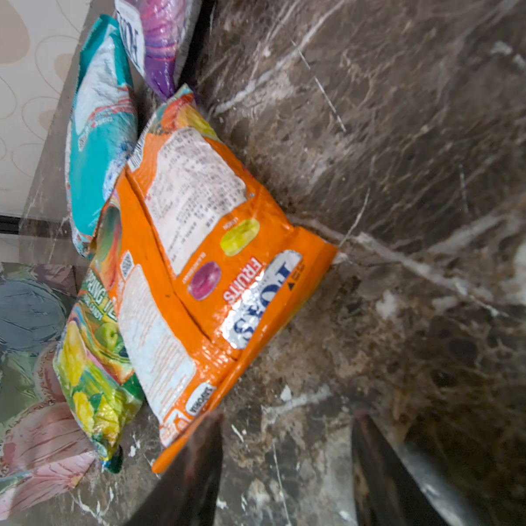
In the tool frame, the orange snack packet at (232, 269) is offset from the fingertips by 2.0 cm left, 3.3 cm up and 4.0 cm forward.
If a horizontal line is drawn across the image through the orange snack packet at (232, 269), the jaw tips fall below it.
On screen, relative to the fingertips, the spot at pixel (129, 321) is higher.
